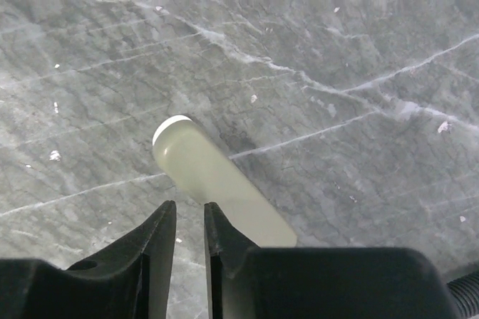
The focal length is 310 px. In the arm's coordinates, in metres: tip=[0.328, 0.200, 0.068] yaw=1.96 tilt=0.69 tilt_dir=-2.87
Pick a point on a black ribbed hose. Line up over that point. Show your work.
Black ribbed hose: pixel (474, 288)
Spot straight below the gripper: (188, 203)
Error right in the image ≈ 0.213 m
Error up in the image ≈ -0.084 m
Image right, in the arm's axes = (cos(yaw), sin(yaw)) = (cos(1.96), sin(1.96)) = (-0.379, 0.925)
Image up, in the arm's axes = (-sin(yaw), cos(yaw)) = (-0.925, -0.379)
Move = error right × image right + error up × image up = 0.213 × (-0.379, 0.925) + (-0.084) × (-0.925, -0.379) = (-0.003, 0.229) m
New position = tip + move = (0.328, 0.200) + (-0.003, 0.229) = (0.325, 0.429) m
Length of the move = √((-0.003)² + 0.229²) = 0.229 m
Lined up to begin with (within 0.02 m)? 0.229 ≥ 0.02, so no
